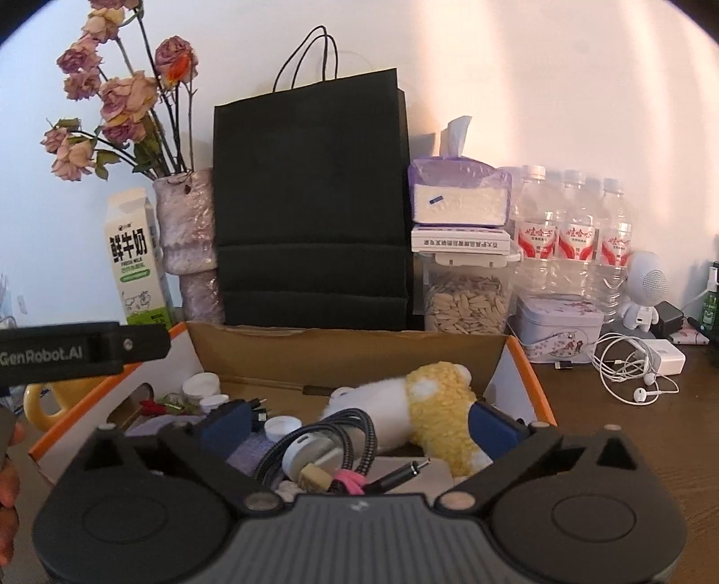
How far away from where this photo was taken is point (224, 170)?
0.38 m

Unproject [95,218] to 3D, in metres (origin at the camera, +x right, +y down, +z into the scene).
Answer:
(-0.650, -0.261, 0.597)

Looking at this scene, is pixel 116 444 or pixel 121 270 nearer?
pixel 116 444

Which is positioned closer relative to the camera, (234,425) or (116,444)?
(116,444)

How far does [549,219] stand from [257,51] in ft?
1.69

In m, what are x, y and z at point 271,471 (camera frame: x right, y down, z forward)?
(-0.060, 0.099, 0.205)

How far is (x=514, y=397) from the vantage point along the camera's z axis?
0.749ft

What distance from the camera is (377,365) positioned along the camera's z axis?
304mm

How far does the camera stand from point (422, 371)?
0.25 metres

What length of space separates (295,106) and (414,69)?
0.19 meters

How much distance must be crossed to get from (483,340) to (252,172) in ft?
1.08

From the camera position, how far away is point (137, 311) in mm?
430

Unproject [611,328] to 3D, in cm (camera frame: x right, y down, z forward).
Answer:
(37.0, 0.5, 39.2)

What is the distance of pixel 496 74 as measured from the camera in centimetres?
34.1

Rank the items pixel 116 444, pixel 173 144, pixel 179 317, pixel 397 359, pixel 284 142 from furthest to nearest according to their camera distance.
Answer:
pixel 179 317 → pixel 173 144 → pixel 284 142 → pixel 397 359 → pixel 116 444

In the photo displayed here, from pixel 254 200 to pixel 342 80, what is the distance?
7.22 inches

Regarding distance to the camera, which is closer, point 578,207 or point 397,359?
point 397,359

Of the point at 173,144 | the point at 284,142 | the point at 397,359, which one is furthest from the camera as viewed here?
the point at 173,144

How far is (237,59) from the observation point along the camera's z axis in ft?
1.30

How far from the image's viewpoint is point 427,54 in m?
0.35

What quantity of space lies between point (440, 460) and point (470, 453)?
0.80 inches

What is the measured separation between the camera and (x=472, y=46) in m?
0.33

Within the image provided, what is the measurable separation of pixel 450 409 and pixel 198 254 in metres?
0.40
